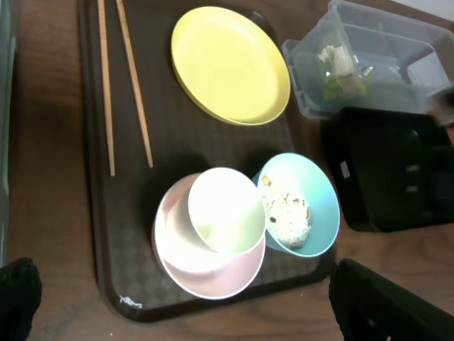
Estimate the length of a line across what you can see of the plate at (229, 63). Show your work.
Physical span ≈ 18.5 cm
Edges: (180, 18), (277, 116)
Span in pixels = √((277 − 180)² + (116 − 18)²) = 138 px
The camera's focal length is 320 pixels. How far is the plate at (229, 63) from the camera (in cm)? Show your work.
Distance = focal length × physical span ÷ span in pixels = 320 × 18.5 ÷ 138 = 42.9 cm
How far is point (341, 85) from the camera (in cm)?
44.0
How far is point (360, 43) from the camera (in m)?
0.539
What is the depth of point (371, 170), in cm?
50.1
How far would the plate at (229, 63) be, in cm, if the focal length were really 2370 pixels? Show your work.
Distance = focal length × physical span ÷ span in pixels = 2370 × 18.5 ÷ 138 = 317.7 cm
